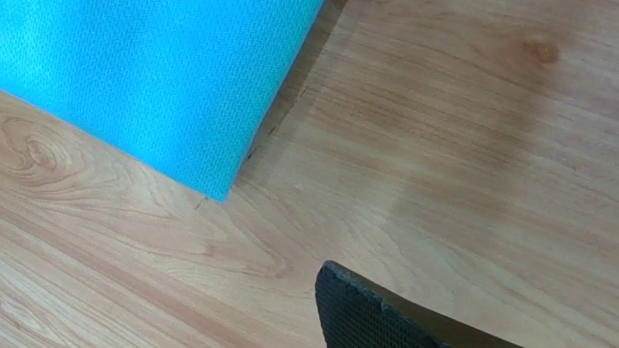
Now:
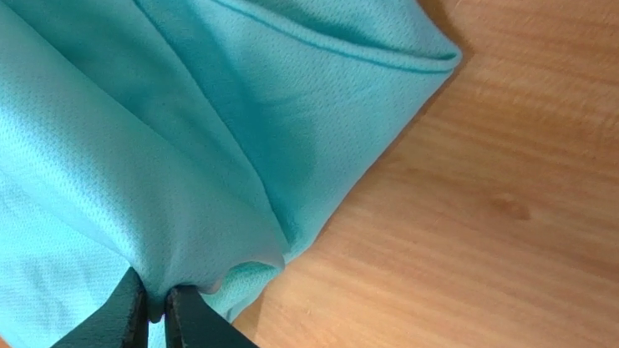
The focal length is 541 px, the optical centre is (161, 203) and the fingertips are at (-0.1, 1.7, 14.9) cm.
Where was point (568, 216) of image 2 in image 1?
[596, 55]
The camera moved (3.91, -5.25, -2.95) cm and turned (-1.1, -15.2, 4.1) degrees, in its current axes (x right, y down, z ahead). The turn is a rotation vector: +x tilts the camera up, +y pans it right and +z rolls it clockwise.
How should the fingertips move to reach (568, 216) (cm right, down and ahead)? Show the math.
Match in image 1: (596, 55)
Lens distortion: small
With the camera's turn undone = (596, 55) rotated by (1.1, 15.2, -4.1) degrees = (892, -53)
Parallax in x = 892 - 568 = 324 px
Pixels from centre = 892 - 161 = 731 px
Depth = (focal length * move right - pixels from centre * move ahead) / parallax = (541 * 3.91 - 731 * (-2.95)) / 324 = (2115.31 - (-2156.45)) / 324 = 4271.76 / 324 = 13.2 cm
Right of the camera ≈ 10.1 cm
Down from the camera ≈ 0.3 cm
Offset = (right, down, depth) - fingertips = (10.1, 0.3, 13.2) - (-0.1, 1.7, 14.9) = (10.2, -1.4, -1.7) cm
Would the fingertips close on that exact spot? no
